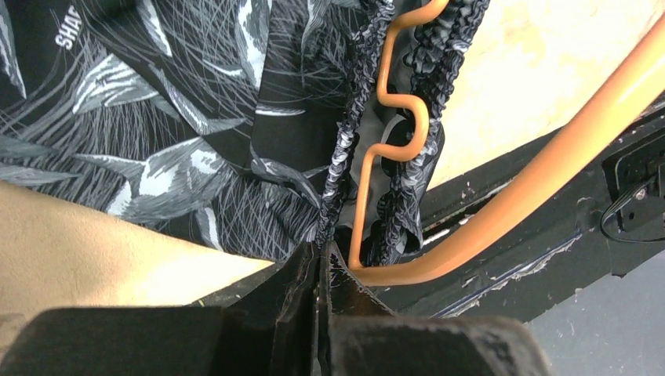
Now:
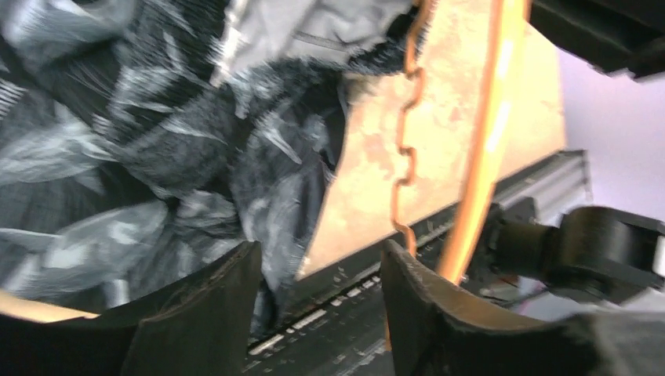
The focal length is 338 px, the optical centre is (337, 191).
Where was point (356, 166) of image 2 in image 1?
[488, 53]
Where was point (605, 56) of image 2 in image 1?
moved
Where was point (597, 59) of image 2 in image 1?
moved
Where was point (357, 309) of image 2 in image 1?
hidden
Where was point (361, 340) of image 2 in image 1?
[492, 263]
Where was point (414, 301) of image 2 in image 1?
on the gripper
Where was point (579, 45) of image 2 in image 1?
moved
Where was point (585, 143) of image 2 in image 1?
out of view
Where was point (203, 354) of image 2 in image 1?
on the gripper
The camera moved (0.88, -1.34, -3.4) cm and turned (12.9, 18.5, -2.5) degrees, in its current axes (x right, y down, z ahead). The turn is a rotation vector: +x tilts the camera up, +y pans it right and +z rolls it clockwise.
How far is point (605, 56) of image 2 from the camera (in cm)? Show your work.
Match in image 1: it moved, so can't triangulate
Depth ≈ 12.5 cm
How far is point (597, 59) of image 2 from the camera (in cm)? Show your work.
Match in image 1: it moved, so can't triangulate
Depth ≈ 13.0 cm
